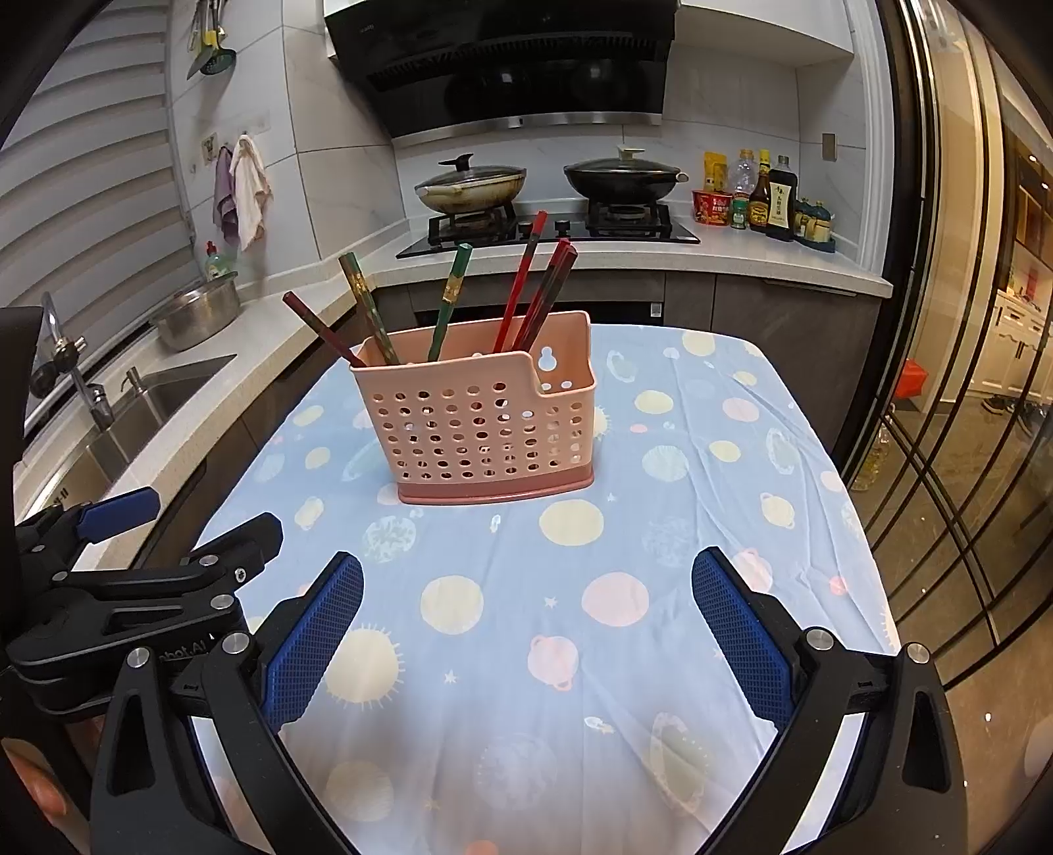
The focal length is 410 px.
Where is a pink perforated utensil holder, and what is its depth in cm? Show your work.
Pixel: (469, 429)
Edge pixels: (372, 422), (592, 400)
Span in pixels = sqrt((592 - 372)^2 + (422 - 400)^2) = 221 px
Real span: about 17.7 cm
Distance from the camera = focal length * real span / span in pixels = 410 * 17.7 / 221 = 32.8 cm
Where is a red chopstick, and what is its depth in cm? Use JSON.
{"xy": [561, 244], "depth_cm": 24.3}
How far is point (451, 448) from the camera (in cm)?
33.0
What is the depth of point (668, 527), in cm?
32.5
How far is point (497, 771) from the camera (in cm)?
19.0
